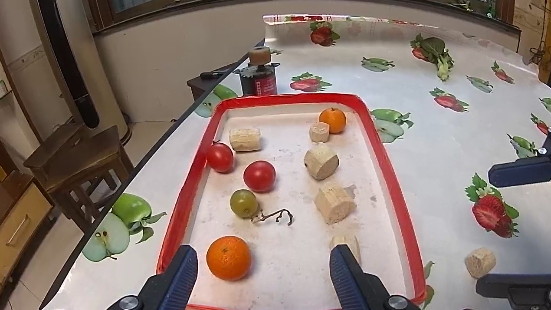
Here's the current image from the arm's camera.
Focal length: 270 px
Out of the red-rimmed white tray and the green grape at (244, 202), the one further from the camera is the green grape.
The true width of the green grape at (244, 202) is 2.5 cm.
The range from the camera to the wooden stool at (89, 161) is 91.8 cm.
